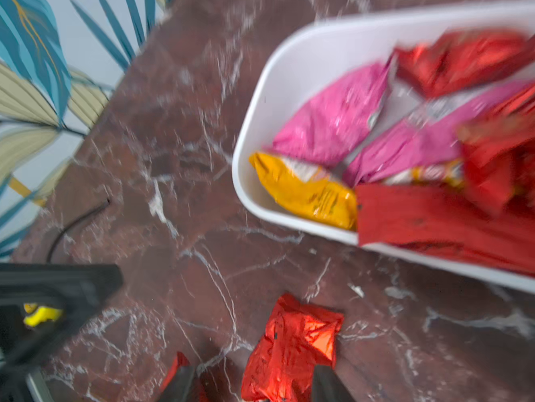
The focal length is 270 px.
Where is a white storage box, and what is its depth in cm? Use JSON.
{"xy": [348, 43], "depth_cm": 22.5}
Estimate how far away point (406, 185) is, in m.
0.182
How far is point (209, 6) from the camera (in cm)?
41.1
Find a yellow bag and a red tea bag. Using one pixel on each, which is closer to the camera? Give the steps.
Yellow bag: pixel (303, 186), depth ≈ 21.4 cm
Red tea bag: pixel (471, 58), depth ≈ 17.0 cm
Depths: 17.0 < 21.4
Closer: red tea bag
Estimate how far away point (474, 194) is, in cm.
15.1
